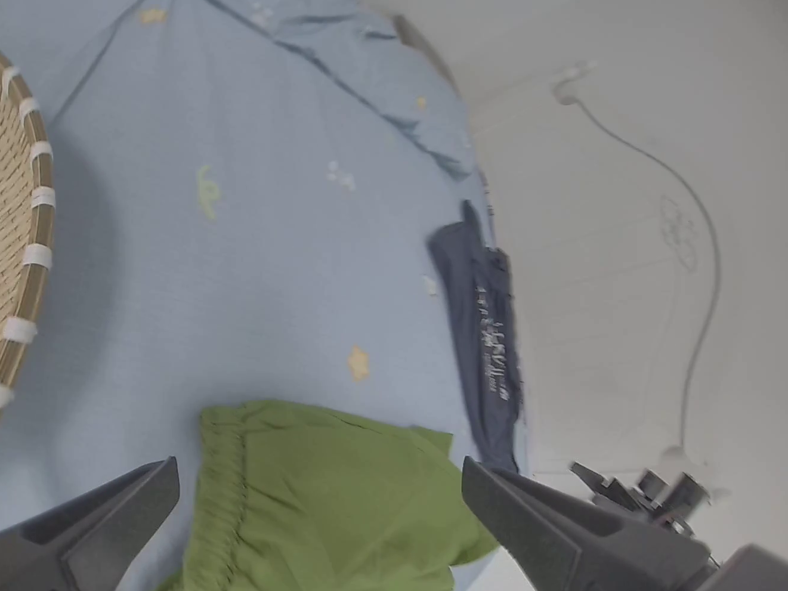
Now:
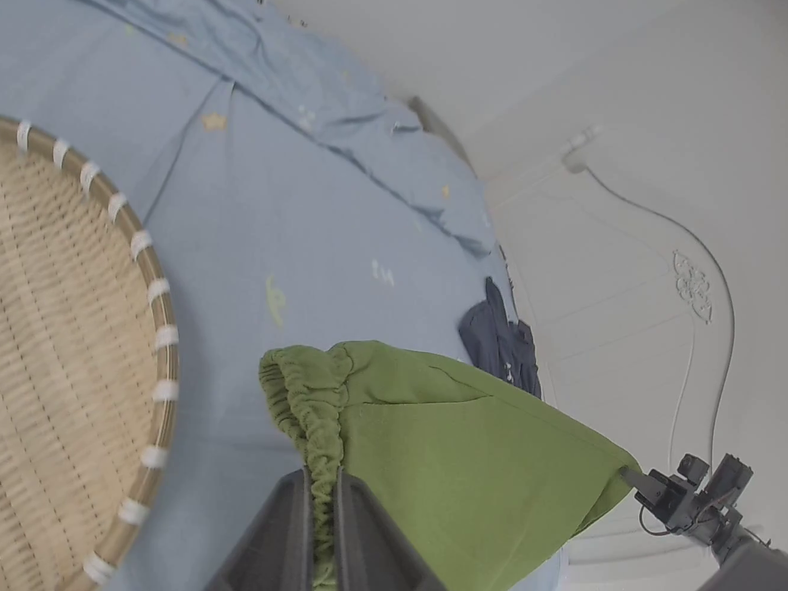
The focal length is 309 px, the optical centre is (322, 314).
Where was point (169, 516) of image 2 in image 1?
[72, 420]
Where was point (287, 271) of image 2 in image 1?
[224, 162]
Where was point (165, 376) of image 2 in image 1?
[33, 239]
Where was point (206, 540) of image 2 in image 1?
[118, 448]
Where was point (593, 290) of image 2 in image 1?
[575, 224]
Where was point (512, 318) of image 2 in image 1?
[489, 245]
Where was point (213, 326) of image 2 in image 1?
[131, 215]
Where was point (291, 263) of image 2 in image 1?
[230, 155]
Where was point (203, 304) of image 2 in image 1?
[120, 193]
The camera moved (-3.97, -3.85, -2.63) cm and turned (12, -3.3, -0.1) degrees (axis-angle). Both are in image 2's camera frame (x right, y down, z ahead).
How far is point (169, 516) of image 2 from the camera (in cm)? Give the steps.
In image 1: (72, 420)
Lens distortion: too large to triangulate
Estimated depth ≈ 17.0 cm
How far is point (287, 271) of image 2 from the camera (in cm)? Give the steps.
In image 1: (224, 162)
Lens distortion: too large to triangulate
Estimated depth ≈ 32.3 cm
